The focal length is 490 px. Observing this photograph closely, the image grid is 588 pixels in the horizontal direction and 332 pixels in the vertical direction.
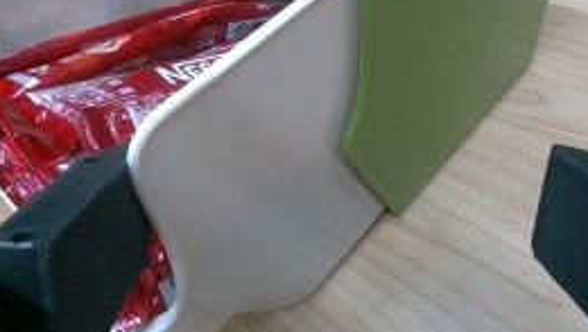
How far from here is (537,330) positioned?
0.163 m

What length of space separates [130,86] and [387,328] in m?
0.117

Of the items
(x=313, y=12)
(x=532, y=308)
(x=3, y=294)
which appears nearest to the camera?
(x=3, y=294)

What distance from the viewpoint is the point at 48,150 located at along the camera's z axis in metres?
0.153

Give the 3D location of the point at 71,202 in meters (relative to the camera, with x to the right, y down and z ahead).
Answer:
(-0.032, 0.005, 0.070)

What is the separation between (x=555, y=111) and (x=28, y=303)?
0.229 meters

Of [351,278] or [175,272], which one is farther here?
[351,278]

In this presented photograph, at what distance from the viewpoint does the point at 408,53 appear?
0.137 meters

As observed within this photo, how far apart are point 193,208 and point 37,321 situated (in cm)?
3.5

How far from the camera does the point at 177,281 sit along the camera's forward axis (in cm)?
10.0

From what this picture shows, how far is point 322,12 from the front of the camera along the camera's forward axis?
0.092 meters

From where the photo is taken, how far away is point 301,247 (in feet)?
0.512

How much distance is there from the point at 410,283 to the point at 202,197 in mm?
111

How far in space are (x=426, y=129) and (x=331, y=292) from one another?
0.068 m

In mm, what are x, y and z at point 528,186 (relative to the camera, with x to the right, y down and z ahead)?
(96, 8, 201)

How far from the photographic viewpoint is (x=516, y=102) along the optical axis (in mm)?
233

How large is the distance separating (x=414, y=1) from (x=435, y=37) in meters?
0.023

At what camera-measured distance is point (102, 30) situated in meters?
0.182

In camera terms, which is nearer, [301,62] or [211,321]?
[301,62]

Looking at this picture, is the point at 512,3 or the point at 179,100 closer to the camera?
the point at 179,100

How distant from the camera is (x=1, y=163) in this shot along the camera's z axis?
162 mm

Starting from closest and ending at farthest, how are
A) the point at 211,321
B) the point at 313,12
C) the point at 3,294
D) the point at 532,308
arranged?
the point at 3,294
the point at 313,12
the point at 211,321
the point at 532,308

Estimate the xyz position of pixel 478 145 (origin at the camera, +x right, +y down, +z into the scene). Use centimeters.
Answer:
(8.2, -0.9, 21.9)
